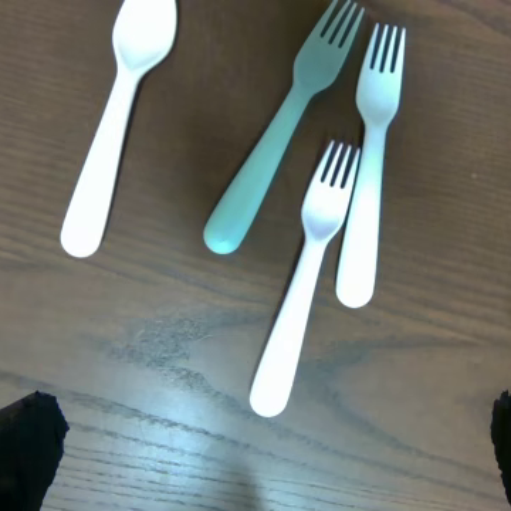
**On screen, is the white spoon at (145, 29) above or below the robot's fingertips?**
above

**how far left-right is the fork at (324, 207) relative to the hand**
right by 1.2 inches

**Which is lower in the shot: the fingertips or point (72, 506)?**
point (72, 506)

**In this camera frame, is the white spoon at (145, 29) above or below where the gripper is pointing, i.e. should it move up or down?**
up

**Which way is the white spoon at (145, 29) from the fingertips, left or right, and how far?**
left by 2.8 inches

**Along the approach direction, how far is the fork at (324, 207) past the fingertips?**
7.1 inches

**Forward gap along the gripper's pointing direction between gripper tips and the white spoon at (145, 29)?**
8.5 inches

